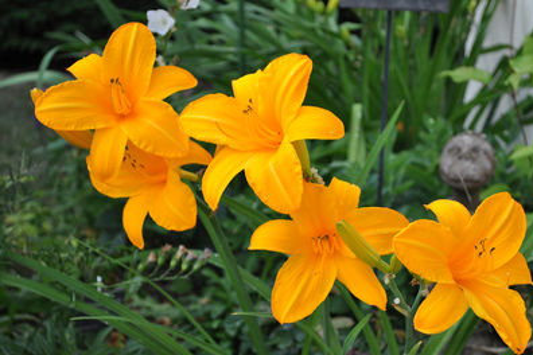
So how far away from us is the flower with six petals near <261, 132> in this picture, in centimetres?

That's 71.0 cm.

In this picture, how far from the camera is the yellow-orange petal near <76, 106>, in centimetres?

I'd say 72.6 cm.

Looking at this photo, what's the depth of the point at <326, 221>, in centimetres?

Roughly 70.7 cm.

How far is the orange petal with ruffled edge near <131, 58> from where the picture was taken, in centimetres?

The depth is 73.6 cm.

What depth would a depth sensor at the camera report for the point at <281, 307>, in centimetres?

Maybe 69.5 cm.

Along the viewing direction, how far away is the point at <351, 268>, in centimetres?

The camera is 70.8 cm from the point at <351, 268>.

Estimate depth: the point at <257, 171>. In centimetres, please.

68.4 cm or so.

